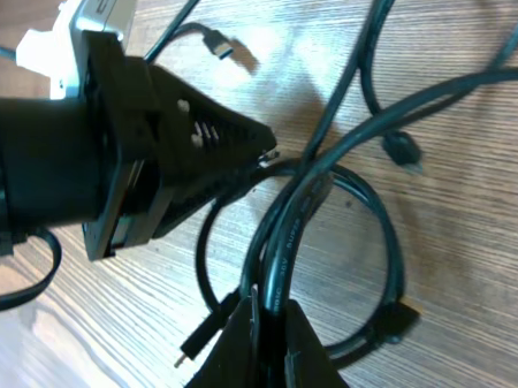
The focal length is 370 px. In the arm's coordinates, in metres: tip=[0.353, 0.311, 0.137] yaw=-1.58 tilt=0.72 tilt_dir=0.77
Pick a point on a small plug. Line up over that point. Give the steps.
Small plug: at (218, 43)
Going straight down, the gripper lands at: (403, 252)
Error right in the image ≈ -0.142 m
Error up in the image ≈ 0.158 m
Image right, in the arm's axes = (cos(yaw), sin(yaw)) = (cos(-1.58), sin(-1.58)) = (-0.009, -1.000)
Image up, in the arm's axes = (-sin(yaw), cos(yaw)) = (1.000, -0.009)
Move = error right · image right + error up · image up = -0.142 · (-0.009, -1.000) + 0.158 · (1.000, -0.009) = (0.159, 0.141) m
New position = tip + move = (0.353, 0.311) + (0.159, 0.141) = (0.512, 0.452) m
Length of the move = √(0.159² + 0.141²) = 0.213 m
Already lined up (within 0.02 m)? 0.213 ≥ 0.02, so no
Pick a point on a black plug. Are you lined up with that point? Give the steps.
Black plug: at (402, 147)
Going straight down, the gripper lands at: (403, 252)
Error right in the image ≈ 0.001 m
Error up in the image ≈ 0.061 m
Image right, in the arm's axes = (cos(yaw), sin(yaw)) = (cos(-1.58), sin(-1.58)) = (-0.009, -1.000)
Image up, in the arm's axes = (-sin(yaw), cos(yaw)) = (1.000, -0.009)
Move = error right · image right + error up · image up = 0.001 · (-0.009, -1.000) + 0.061 · (1.000, -0.009) = (0.061, -0.002) m
New position = tip + move = (0.353, 0.311) + (0.061, -0.002) = (0.414, 0.309) m
Length of the move = √(0.061² + (-0.002)²) = 0.061 m
Lined up (within 0.02 m)? 0.061 ≥ 0.02, so no
